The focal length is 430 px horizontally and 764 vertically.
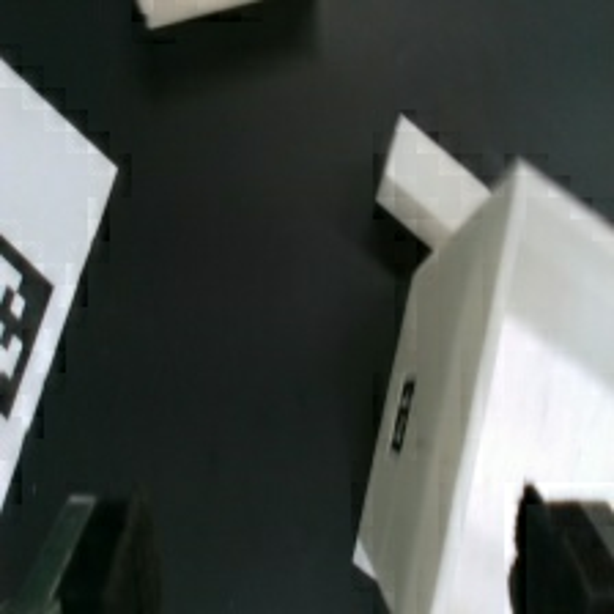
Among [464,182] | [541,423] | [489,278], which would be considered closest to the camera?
[489,278]

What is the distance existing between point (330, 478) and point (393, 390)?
0.046 metres

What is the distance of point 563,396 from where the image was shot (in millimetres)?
190

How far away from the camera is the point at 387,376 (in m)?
0.251

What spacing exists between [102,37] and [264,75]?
9.7cm

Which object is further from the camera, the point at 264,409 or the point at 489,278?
the point at 264,409

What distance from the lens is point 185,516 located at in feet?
0.795

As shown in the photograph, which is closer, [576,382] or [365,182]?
[576,382]

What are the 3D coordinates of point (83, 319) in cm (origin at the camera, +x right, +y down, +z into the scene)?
(-13.0, 0.6, 24.8)

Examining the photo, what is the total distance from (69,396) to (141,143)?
90 millimetres

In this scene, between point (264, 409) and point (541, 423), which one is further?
point (264, 409)

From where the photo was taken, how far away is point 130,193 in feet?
0.833

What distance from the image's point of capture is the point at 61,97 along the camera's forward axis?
256mm

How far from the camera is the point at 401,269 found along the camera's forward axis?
0.839ft

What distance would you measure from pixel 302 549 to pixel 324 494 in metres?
0.021

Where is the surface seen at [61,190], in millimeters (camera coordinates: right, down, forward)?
(-145, -36, 252)

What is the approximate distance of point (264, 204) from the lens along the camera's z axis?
25.6 centimetres

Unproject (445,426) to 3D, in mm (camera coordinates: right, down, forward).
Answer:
(46, 24, 148)

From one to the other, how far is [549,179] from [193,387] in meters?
0.222

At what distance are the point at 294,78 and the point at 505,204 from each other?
0.154 metres

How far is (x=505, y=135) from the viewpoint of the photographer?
263 mm

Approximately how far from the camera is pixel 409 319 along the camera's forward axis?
23.8 centimetres

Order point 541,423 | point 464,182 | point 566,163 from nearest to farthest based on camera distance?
point 541,423 < point 464,182 < point 566,163
